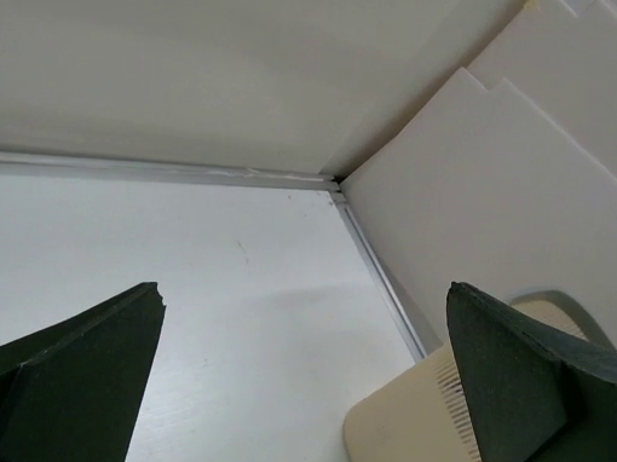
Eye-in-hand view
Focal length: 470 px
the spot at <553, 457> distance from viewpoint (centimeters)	8
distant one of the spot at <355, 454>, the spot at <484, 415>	spot at <355, 454>
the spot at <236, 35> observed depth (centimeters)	63
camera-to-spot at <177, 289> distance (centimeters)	64
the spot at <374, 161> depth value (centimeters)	99
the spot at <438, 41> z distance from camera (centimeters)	80
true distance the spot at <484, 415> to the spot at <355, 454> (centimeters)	56
